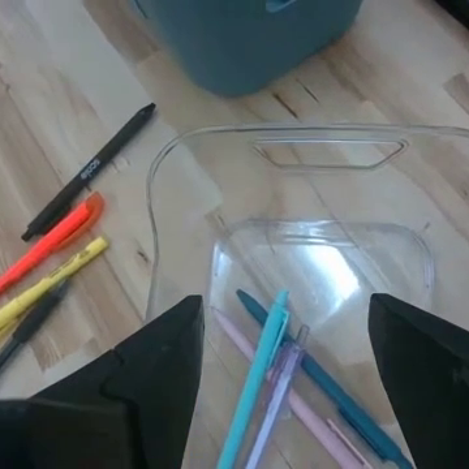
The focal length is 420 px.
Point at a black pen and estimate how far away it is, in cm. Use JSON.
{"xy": [57, 207], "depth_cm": 32.4}
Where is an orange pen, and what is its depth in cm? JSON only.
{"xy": [84, 215], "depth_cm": 31.6}
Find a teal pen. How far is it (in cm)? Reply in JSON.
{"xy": [272, 334], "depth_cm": 25.5}
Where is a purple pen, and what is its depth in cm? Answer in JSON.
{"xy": [292, 353], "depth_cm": 25.7}
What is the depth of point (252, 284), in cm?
29.0
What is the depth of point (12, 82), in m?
0.371
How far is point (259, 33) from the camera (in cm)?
26.2
